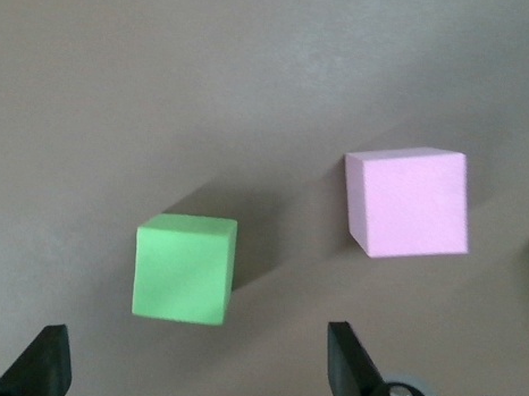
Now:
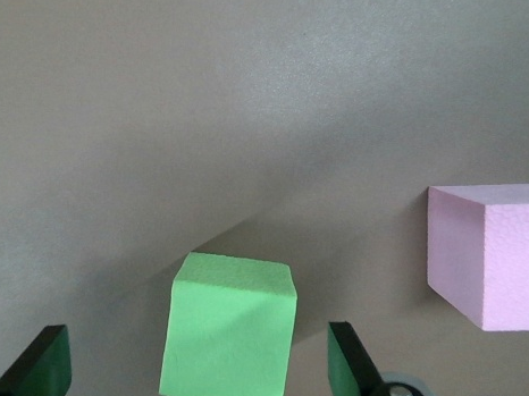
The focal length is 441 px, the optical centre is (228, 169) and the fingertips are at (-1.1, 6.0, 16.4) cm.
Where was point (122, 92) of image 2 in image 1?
[103, 92]
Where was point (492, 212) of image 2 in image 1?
[368, 166]
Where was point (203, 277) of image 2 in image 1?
[162, 226]
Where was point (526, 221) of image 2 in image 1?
[394, 172]
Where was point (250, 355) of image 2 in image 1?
[197, 281]
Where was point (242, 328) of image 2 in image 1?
[191, 261]
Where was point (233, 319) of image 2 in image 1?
[184, 255]
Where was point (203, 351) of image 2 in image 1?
[162, 279]
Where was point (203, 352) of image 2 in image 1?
[163, 280]
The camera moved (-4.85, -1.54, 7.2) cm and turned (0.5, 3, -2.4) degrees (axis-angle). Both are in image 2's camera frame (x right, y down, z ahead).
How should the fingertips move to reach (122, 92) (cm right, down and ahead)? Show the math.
Same point in image 1: (103, 92)
Lens distortion: small
Corrected for the turn = (103, 92) rotated by (-0.5, -3, 2.4) degrees = (81, 89)
Parallax in x = 81 - 122 = -41 px
Pixels from centre = 81 - 228 = -147 px
Depth = (focal length · move right - pixels from centre · move ahead) / parallax = (441 · (-4.85) - (-147) · 7.2) / (-41) = (-2138.85 - (-1058.4)) / (-41) = -1080.45 / (-41) = 26.4 cm
Right of the camera = (x - centre x) · depth / focal length = (122 - 228) · 26.4 / 441 = -6.3 cm
Down from the camera = (y - centre y) · depth / focal length = (92 - 169) · 26.4 / 441 = -4.6 cm
Offset = (right, down, depth) - fingertips = (-6.3, -4.6, 26.4) - (-1.1, 6.0, 16.4) = (-5.2, -10.6, 10.0) cm
If I closed now, would that point be between the fingertips? no
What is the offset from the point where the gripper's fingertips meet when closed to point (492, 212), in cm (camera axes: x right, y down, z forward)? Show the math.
Same point in image 1: (368, 166)
Lens distortion: small
Corrected for the turn = (368, 166) rotated by (-0.5, -3, 2.4) degrees = (343, 175)
Parallax in x = 343 - 492 = -149 px
Pixels from centre = 343 - 228 = 115 px
Depth = (focal length · move right - pixels from centre · move ahead) / parallax = (441 · (-4.85) - 115 · 7.2) / (-149) = (-2138.85 - 828) / (-149) = -2966.85 / (-149) = 19.9 cm
Right of the camera = (x - centre x) · depth / focal length = (492 - 228) · 19.9 / 441 = 11.9 cm
Down from the camera = (y - centre y) · depth / focal length = (212 - 169) · 19.9 / 441 = 1.9 cm
Offset = (right, down, depth) - fingertips = (11.9, 1.9, 19.9) - (-1.1, 6.0, 16.4) = (13.0, -4.1, 3.5) cm
If I closed now, would that point be between the fingertips? no
